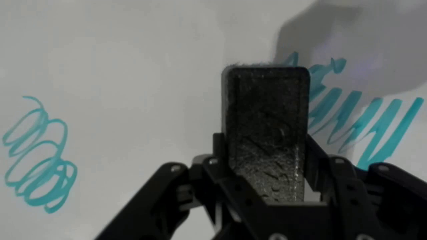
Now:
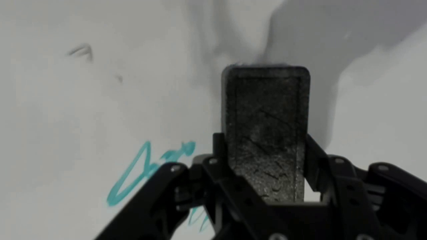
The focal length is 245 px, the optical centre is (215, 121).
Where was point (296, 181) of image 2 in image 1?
moved
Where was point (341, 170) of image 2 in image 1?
on the gripper
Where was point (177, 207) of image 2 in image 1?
on the gripper
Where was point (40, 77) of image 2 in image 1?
out of view
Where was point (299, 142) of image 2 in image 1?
on the gripper
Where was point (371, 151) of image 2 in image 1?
out of view
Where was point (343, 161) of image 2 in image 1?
on the gripper
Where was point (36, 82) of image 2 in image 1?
out of view
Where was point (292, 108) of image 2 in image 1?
moved
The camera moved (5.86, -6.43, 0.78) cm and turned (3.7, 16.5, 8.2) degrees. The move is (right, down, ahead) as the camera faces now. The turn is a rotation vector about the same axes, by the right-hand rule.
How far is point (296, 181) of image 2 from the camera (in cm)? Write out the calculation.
Match in image 1: it moved, so can't triangulate
Depth: about 14.6 cm
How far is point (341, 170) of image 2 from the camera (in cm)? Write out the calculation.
Match in image 1: it moves with the camera, so can't triangulate
Depth: about 11.5 cm
